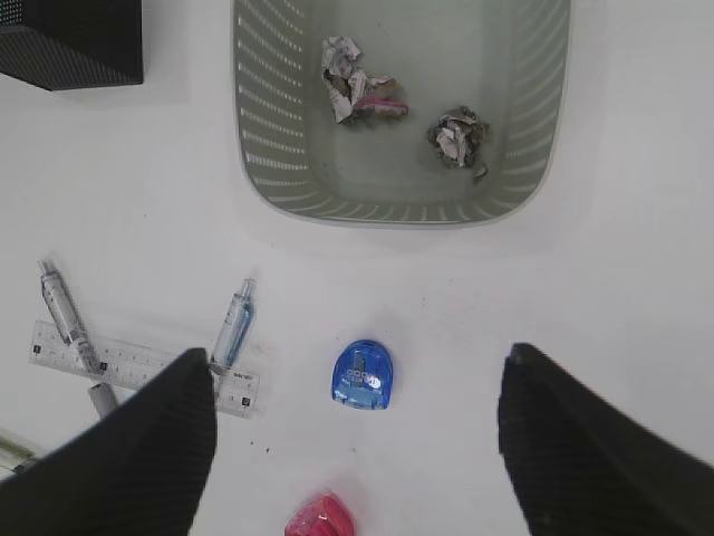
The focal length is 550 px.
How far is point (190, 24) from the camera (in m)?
0.37
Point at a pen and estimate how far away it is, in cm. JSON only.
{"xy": [56, 293], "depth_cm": 37.4}
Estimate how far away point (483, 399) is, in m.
0.34
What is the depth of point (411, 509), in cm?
34.8
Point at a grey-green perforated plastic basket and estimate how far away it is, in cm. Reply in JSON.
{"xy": [492, 56], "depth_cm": 33.2}
